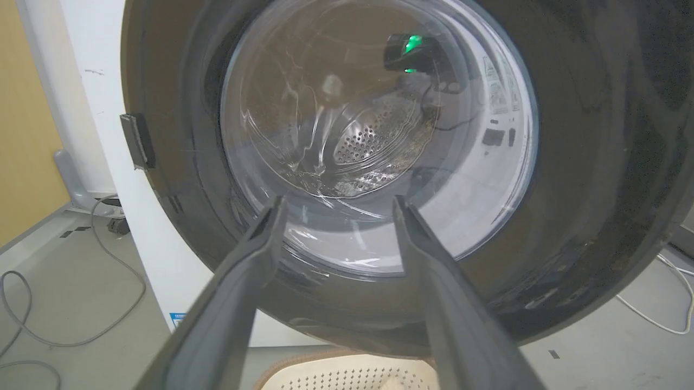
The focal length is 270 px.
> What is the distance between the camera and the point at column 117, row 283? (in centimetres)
68.1 centimetres.
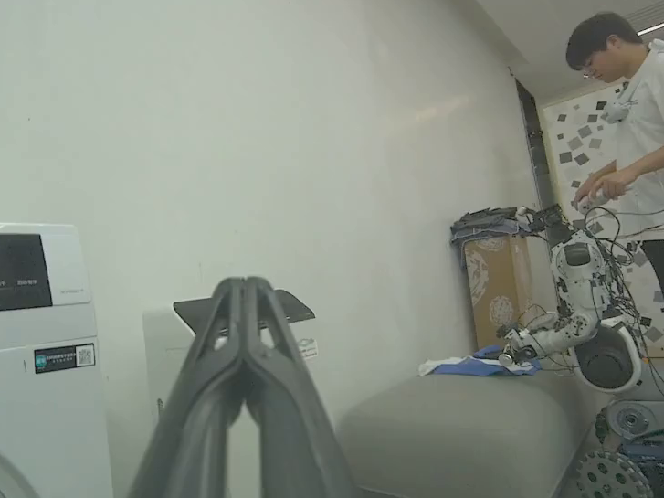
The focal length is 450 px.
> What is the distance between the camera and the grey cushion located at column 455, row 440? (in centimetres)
120.9 centimetres.
